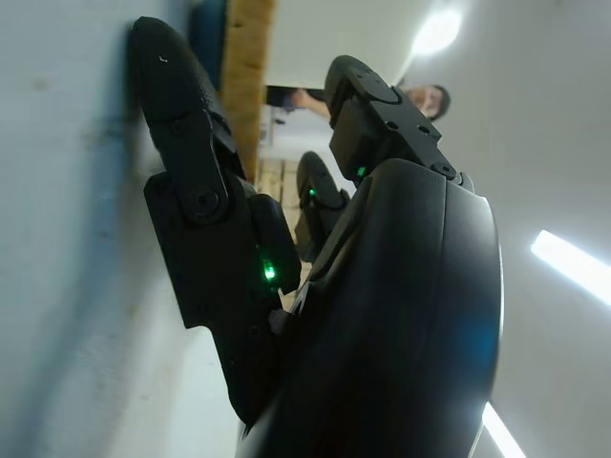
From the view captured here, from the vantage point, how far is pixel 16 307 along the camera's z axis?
0.051 m

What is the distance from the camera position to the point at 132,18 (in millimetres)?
77

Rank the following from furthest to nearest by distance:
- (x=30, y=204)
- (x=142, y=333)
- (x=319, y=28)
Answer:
(x=319, y=28) → (x=142, y=333) → (x=30, y=204)

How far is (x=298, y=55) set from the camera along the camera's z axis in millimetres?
273

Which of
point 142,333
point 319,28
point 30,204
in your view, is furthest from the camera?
point 319,28

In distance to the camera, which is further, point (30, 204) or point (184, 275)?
point (184, 275)

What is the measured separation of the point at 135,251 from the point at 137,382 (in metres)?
0.051

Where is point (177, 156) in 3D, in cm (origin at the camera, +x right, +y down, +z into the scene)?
(-3.1, -1.7, 7.3)

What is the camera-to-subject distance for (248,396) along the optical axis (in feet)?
0.235

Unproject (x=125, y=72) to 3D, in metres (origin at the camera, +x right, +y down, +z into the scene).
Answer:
(-0.046, -0.041, 0.077)

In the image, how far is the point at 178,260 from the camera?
0.074 m

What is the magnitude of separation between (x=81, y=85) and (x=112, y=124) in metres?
0.013

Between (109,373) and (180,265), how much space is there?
0.044 meters

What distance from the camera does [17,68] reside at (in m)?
0.045

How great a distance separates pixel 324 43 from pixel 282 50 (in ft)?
0.128

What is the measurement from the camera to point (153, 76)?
75 millimetres

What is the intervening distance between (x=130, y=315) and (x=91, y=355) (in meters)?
0.020

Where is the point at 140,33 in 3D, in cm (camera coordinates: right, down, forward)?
(-4.2, -5.1, 7.5)

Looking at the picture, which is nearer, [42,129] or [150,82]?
[42,129]

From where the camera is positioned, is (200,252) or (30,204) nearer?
(30,204)

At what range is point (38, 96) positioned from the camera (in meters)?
0.050

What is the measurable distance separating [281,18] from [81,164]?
0.793 feet

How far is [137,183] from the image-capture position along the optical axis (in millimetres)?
89
